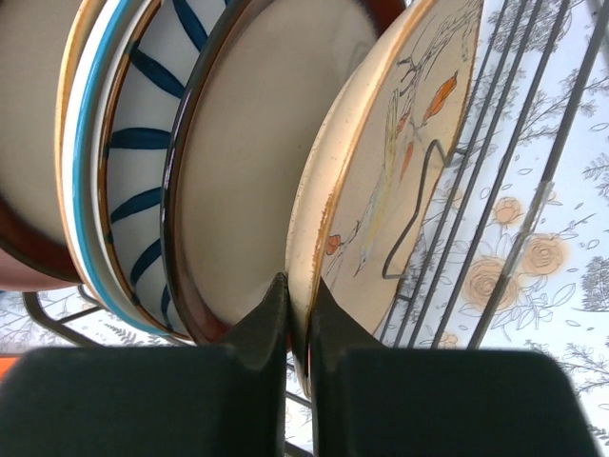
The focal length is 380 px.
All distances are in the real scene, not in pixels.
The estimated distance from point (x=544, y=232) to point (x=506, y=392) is 27.8 centimetres.
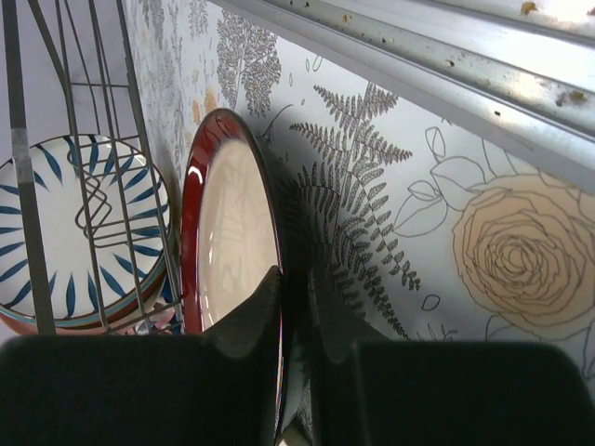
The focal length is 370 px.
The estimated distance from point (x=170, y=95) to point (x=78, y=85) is 26.3 centimetres.
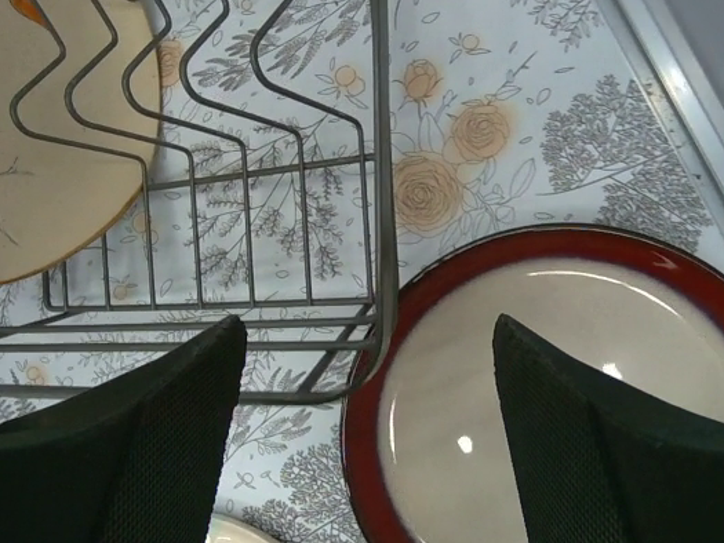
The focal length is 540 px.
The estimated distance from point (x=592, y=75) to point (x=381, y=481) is 21.9 centimetres.
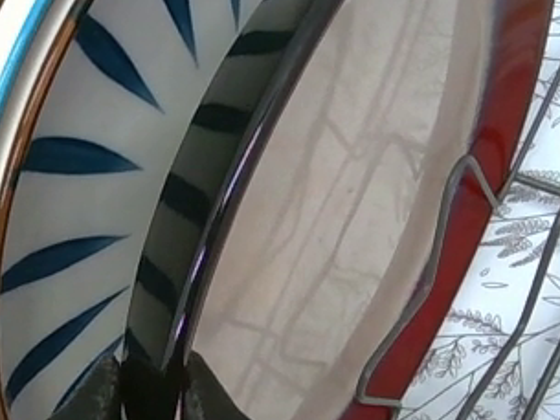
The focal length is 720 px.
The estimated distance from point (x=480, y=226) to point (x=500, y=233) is 2.1 centimetres.
